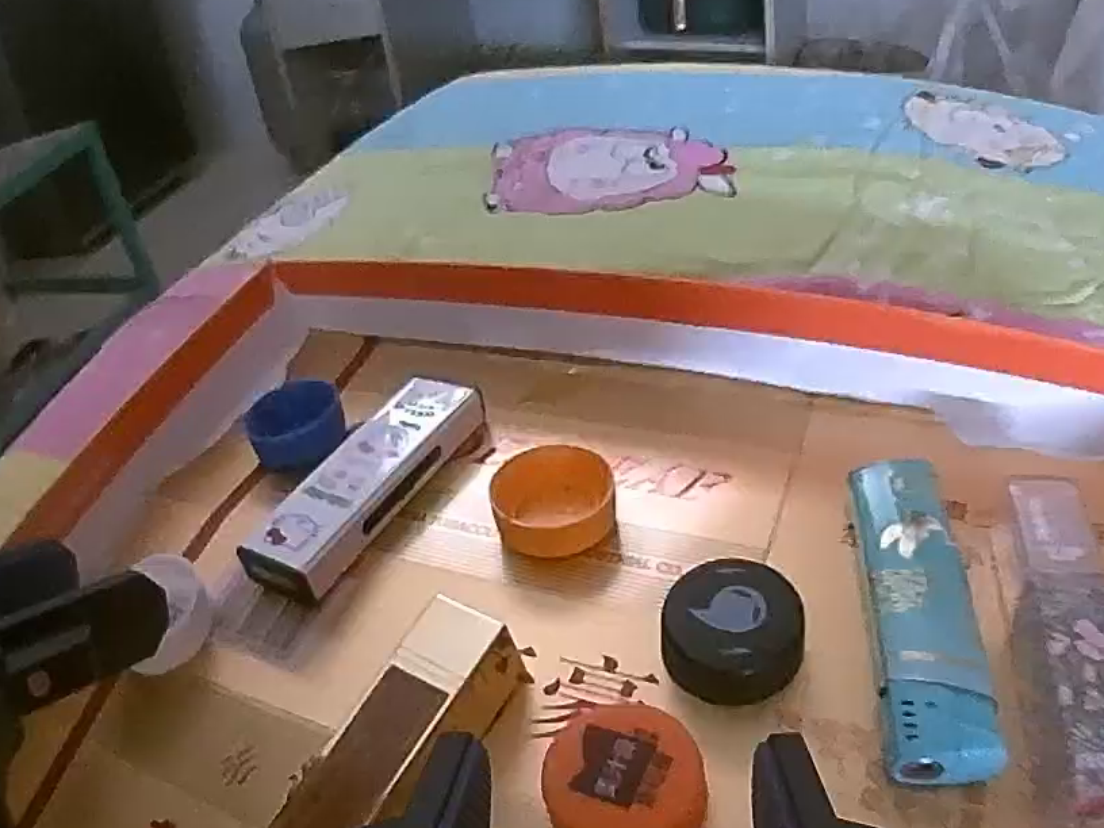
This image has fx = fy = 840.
To place the orange cap at pixel (624,769) at the teal lighter at pixel (924,640), the robot would have to move it horizontally to the right in the image.
The horizontal direction the black cap at pixel (728,628) must move in the image to reach the teal lighter at pixel (924,640) is right.
Along the image's vertical axis, the black cap at pixel (728,628) is displaced from the orange cap at pixel (624,769) in this direction: up.
